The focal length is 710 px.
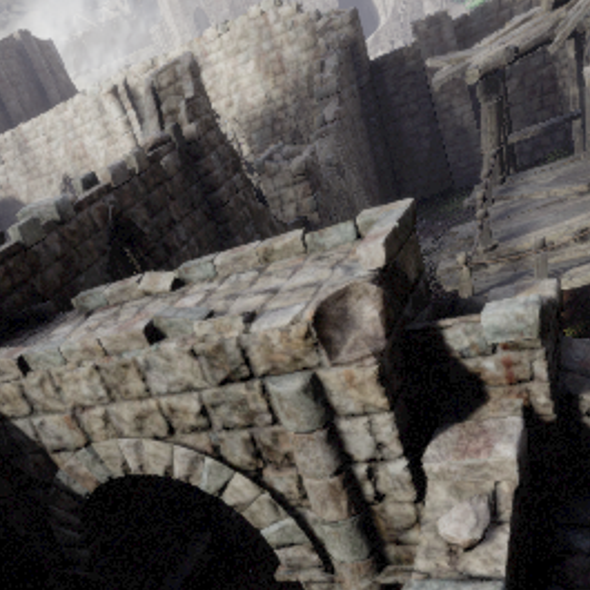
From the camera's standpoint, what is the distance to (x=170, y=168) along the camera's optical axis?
49.1 ft

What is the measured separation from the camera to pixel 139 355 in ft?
22.8

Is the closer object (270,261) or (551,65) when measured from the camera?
(270,261)

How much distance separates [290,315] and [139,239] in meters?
7.83

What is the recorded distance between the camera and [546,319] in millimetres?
6805

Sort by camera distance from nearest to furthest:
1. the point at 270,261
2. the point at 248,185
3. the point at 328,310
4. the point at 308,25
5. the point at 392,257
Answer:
the point at 328,310, the point at 392,257, the point at 270,261, the point at 248,185, the point at 308,25

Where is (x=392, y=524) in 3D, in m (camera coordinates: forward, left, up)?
(6.76, -0.94, -2.21)

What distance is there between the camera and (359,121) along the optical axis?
2937 cm

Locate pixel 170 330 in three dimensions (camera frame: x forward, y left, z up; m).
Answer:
(6.92, 1.23, -0.36)

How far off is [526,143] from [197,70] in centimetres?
1850

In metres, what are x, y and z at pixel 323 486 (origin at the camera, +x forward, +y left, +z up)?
(6.58, -0.27, -1.80)

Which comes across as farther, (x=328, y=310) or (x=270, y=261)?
(x=270, y=261)

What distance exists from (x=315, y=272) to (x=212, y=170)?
956 centimetres

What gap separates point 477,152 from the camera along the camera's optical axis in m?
31.3

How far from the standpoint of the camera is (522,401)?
22.2 ft

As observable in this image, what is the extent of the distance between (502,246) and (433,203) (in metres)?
16.9

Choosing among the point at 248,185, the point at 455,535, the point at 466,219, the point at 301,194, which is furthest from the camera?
the point at 466,219

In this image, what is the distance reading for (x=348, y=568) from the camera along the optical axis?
6.88m

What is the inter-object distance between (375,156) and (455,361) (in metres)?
24.4

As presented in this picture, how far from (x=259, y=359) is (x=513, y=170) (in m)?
18.3

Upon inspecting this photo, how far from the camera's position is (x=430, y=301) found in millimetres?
7877

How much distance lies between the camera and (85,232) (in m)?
11.9

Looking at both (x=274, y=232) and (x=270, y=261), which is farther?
(x=274, y=232)
